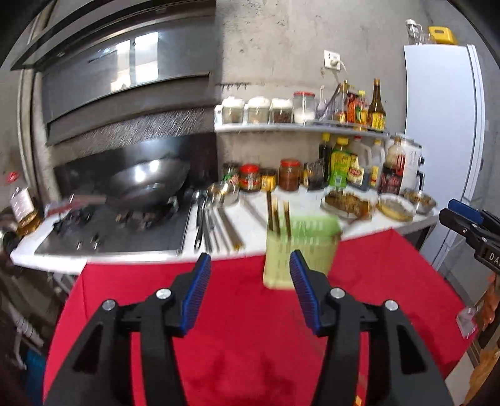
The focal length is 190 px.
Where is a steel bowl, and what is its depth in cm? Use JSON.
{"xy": [222, 193], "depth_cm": 71.7}
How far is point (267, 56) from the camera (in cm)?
59.7
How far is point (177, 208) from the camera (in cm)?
64.4
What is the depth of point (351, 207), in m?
0.633
